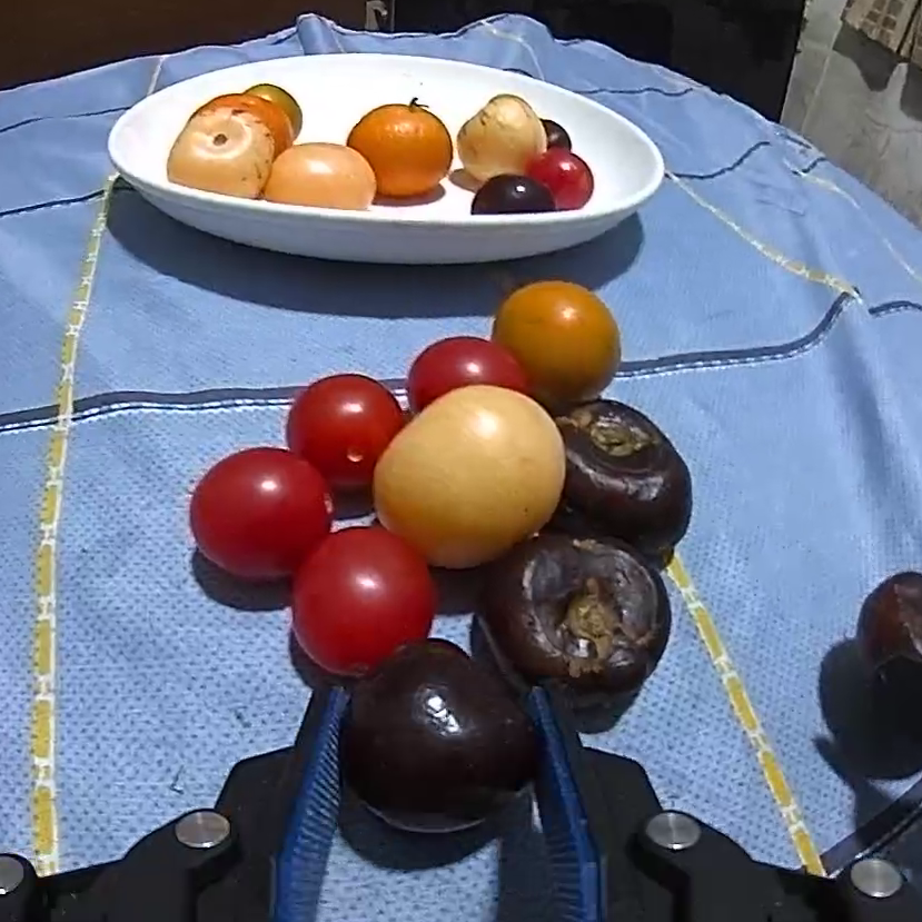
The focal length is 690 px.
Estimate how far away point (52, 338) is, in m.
0.201
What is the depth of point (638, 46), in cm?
111.5
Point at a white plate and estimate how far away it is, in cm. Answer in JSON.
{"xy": [336, 89], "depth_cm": 34.2}
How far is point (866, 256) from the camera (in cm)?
31.9
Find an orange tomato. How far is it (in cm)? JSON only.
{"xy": [558, 330], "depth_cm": 17.9}
